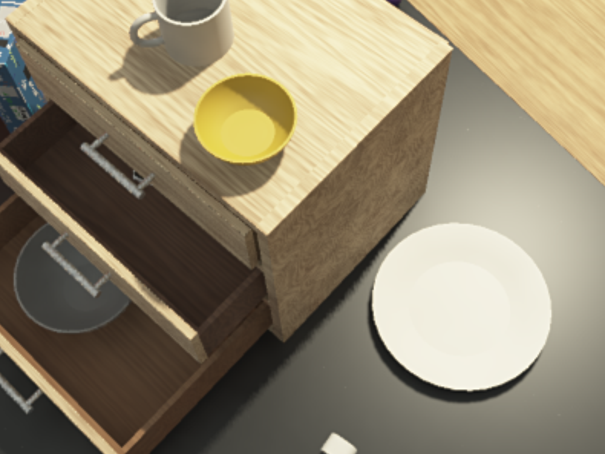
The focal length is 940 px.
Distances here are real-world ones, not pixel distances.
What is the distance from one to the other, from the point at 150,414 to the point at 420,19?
785 mm

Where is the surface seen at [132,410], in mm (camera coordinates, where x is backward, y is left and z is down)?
(-1299, 235, 252)

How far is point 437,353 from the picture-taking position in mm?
1335

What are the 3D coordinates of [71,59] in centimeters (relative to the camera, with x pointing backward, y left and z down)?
(-111.8, 27.9, -20.3)

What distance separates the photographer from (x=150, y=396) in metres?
1.31

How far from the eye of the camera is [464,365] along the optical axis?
52.11 inches

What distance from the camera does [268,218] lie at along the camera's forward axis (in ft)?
3.35

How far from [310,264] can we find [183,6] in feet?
1.18

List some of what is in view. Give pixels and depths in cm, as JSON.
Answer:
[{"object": "bowl", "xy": [245, 118], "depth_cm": 107.0}, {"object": "mug", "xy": [190, 5], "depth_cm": 113.1}, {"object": "plate", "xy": [461, 305], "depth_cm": 136.5}]

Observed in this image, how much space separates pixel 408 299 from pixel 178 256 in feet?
1.12

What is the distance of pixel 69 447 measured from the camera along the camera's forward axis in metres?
1.30

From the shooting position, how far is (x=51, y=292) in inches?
53.69

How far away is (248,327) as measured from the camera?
1.27m

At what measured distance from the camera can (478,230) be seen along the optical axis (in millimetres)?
1393
